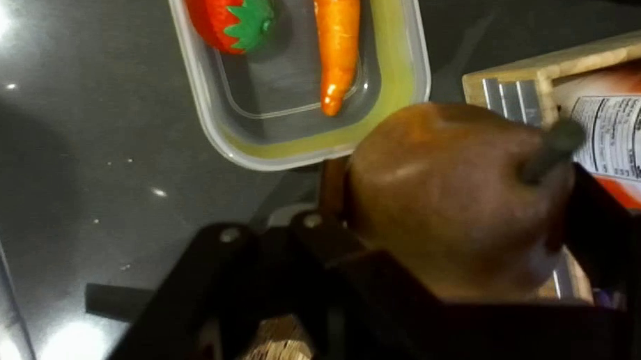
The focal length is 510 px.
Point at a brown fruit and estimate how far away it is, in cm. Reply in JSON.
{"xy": [465, 223], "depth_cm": 12.5}
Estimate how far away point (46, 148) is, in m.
0.270
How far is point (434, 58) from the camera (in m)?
0.328
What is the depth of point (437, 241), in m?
0.128
